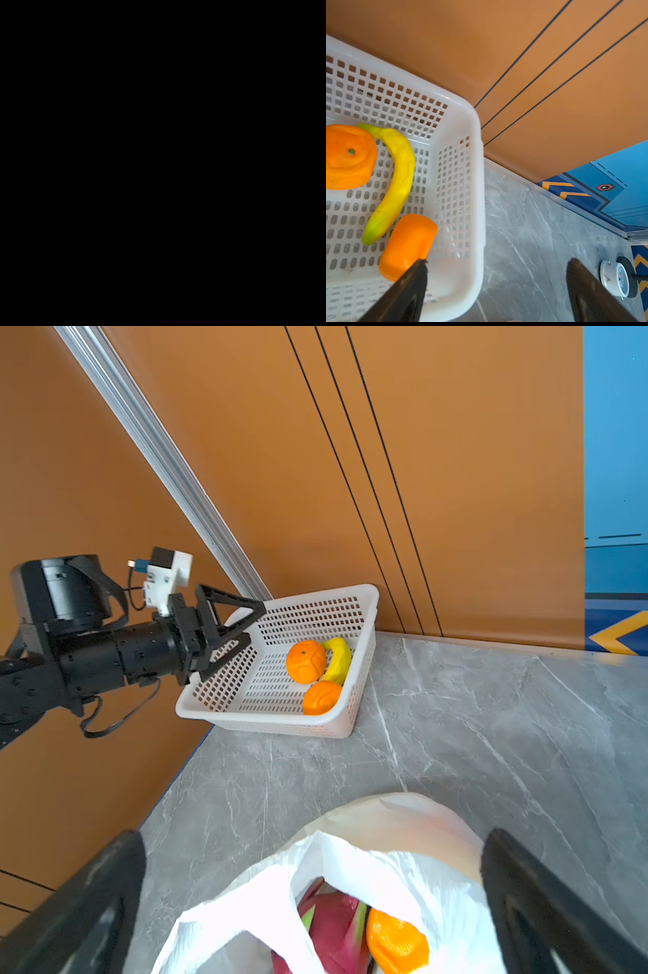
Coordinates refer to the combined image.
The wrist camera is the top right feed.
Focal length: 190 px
Q: if the hand moves 0.34 meters straight ahead, does it still fall short of the curved banana near (399, 178)
Return JSON.
A: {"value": false}
Q: Is the curved banana near (399, 178) sitting left or right of the fingertips? Return JSON.
A: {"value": "left"}
